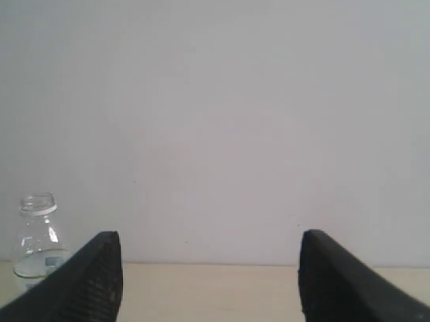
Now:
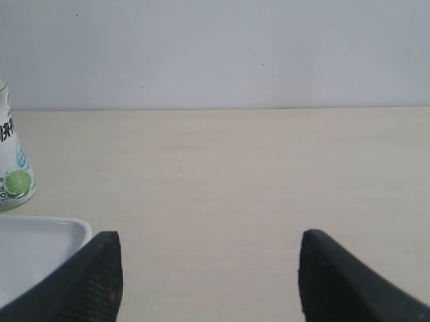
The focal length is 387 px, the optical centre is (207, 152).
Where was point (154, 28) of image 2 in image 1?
[204, 195]
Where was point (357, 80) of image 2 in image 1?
[396, 244]
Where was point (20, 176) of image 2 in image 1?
out of view
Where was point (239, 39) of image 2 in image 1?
[279, 205]
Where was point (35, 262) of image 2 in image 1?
out of view
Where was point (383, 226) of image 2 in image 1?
out of view
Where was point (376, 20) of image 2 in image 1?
[407, 191]
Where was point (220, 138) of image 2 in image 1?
[264, 301]
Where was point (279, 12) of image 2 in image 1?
[315, 184]
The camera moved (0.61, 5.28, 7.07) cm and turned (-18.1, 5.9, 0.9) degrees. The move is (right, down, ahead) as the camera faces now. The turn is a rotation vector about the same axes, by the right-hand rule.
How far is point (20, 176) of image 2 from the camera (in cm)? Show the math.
Same point in image 1: out of view, so can't triangulate
Depth by eye ≈ 44.9 cm
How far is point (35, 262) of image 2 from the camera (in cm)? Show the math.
Same point in image 1: out of view, so can't triangulate
Depth by eye ≈ 37.8 cm
